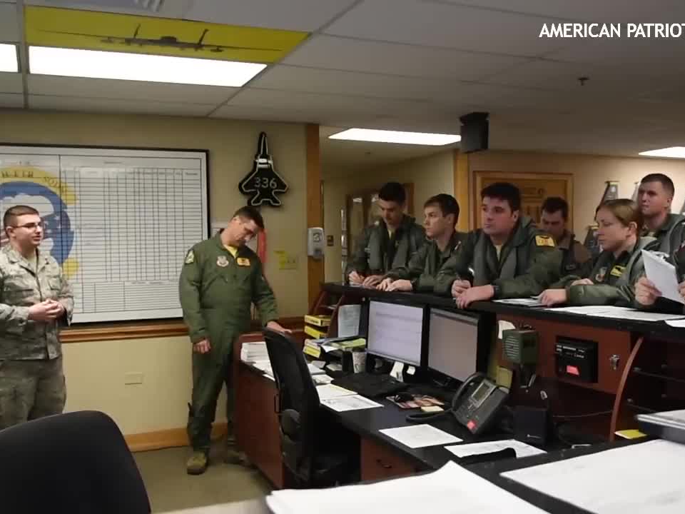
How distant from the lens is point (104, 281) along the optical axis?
16.0 ft

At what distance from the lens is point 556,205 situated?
5.51m

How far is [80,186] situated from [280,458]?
7.99 feet

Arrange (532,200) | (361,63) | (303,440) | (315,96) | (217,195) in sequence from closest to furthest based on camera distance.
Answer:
(303,440)
(361,63)
(315,96)
(217,195)
(532,200)

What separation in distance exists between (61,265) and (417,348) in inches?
110

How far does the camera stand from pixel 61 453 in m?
1.58

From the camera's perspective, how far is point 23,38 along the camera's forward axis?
3025 mm

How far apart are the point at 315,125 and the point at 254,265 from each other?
1.31m

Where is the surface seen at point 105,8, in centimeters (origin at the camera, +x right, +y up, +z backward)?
(-91, 96, -267)

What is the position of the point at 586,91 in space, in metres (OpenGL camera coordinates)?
(1.55, 1.05, -4.29)

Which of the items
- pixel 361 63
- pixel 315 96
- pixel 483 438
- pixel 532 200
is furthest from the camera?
pixel 532 200

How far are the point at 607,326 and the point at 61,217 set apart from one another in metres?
3.91

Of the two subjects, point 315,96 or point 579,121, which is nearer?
point 315,96

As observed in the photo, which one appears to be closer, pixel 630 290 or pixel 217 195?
pixel 630 290

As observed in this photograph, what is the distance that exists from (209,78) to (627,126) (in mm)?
3706

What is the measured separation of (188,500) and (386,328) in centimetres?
154

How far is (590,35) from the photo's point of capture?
305 centimetres

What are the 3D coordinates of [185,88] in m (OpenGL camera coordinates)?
(-0.92, 0.99, -4.04)

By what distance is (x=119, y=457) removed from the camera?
1692 millimetres

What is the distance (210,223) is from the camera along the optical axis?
5078 mm

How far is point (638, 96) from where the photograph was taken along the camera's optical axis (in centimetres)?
445

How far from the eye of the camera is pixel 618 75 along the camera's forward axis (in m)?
3.85

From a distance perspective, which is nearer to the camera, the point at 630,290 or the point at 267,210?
the point at 630,290
